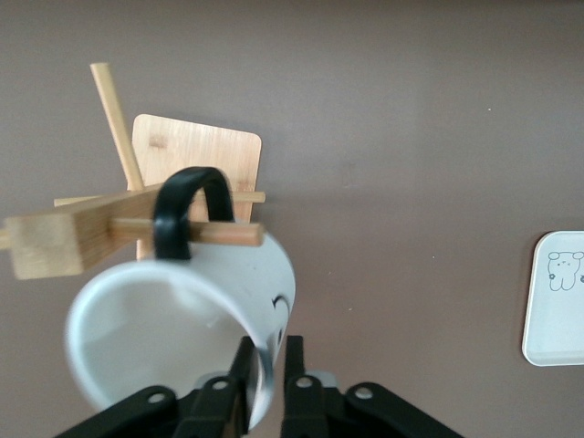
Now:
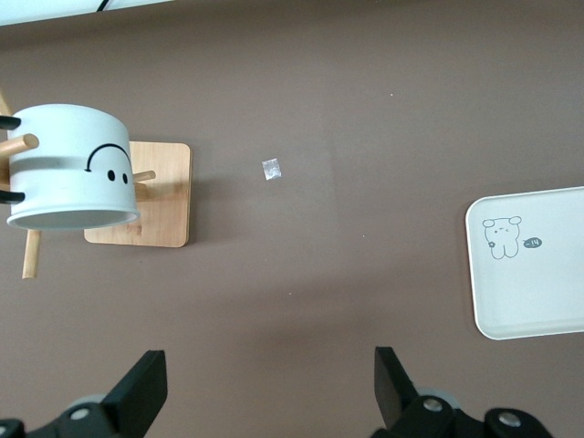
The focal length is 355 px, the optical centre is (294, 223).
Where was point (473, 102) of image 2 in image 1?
[568, 129]
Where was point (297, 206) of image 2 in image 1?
[372, 219]
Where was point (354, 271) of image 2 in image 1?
[418, 291]
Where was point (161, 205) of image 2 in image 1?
hidden
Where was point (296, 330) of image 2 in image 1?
[350, 345]
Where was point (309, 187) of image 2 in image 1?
[387, 200]
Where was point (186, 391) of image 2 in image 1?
hidden
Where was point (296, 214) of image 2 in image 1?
[369, 228]
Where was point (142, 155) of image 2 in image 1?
[203, 142]
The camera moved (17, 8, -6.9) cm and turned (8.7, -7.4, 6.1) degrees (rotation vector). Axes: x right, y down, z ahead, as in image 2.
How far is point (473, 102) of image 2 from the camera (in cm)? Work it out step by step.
In image 1: (568, 129)
Lens distortion: small
With the camera's turn undone = (568, 129) rotated by (-8.7, 7.4, -6.1) degrees = (627, 144)
Shift in x = 627 - 473 = 154 px
Pixels from centre = 627 - 294 = 333 px
Depth = (focal length * move right - pixels from centre * move ahead) / shift = (355 * 17 - 333 * (-6.9)) / 154 = (6035 - (-2297.7)) / 154 = 8332.7 / 154 = 54.1 cm
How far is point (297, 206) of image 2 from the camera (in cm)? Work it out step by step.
In image 1: (372, 219)
Lens distortion: small
With the camera's turn undone = (372, 219) rotated by (-8.7, 7.4, -6.1) degrees = (425, 263)
Shift in x = 425 - 297 = 128 px
Pixels from centre = 425 - 294 = 131 px
Depth = (focal length * move right - pixels from centre * move ahead) / shift = (355 * 17 - 131 * (-6.9)) / 128 = (6035 - (-903.9)) / 128 = 6938.9 / 128 = 54.2 cm
